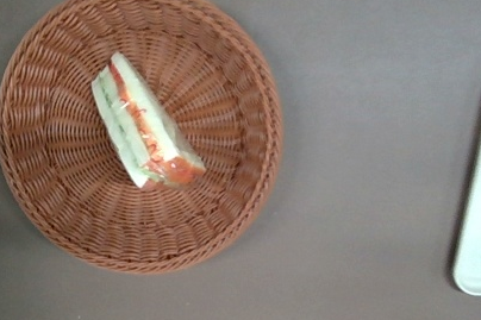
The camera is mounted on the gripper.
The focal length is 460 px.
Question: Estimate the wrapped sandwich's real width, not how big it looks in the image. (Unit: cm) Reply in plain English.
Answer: The real-world width of the wrapped sandwich is close to 5.6 cm.

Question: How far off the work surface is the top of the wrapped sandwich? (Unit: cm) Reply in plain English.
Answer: The top of the wrapped sandwich is 13.5 cm above the work surface.

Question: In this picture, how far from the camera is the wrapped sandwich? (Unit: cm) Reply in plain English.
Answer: The wrapped sandwich sits 40.6 cm from the camera.

